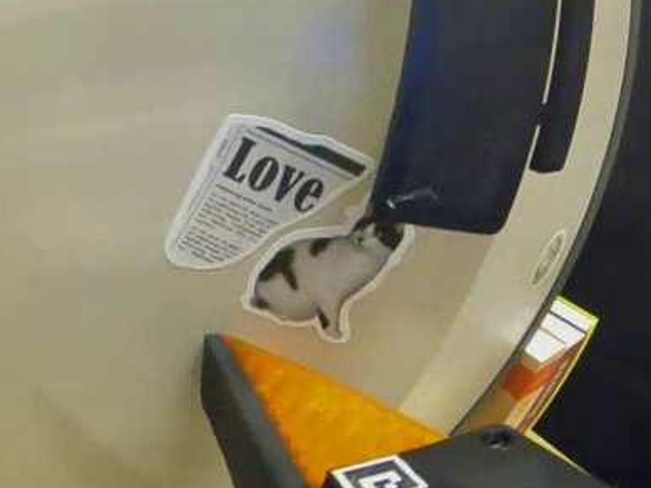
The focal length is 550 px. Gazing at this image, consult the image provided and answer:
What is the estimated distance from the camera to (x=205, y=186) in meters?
0.138

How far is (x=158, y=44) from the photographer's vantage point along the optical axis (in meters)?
0.115

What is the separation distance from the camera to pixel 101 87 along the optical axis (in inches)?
4.49

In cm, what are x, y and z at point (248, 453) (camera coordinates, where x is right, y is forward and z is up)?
(-1.2, 11.7, -5.5)

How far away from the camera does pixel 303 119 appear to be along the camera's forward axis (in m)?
0.141

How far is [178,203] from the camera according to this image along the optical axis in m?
0.137

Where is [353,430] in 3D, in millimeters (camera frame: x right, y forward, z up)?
(11, 120, -49)

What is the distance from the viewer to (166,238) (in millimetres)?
141

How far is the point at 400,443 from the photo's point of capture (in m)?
0.114

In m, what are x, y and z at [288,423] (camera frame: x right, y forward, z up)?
(-0.004, 0.121, -0.048)

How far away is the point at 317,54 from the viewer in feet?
0.440

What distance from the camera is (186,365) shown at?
0.550 ft
